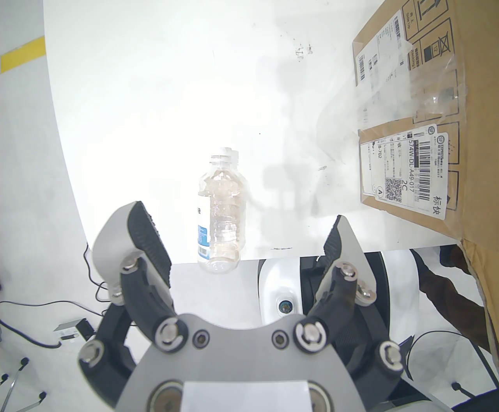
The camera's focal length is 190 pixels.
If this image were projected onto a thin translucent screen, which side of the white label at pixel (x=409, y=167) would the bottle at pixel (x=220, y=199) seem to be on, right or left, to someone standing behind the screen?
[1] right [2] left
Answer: 1
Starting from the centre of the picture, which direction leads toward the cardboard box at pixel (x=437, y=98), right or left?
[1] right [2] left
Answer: 1
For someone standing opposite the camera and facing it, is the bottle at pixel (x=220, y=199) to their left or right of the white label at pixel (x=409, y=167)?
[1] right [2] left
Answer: 1
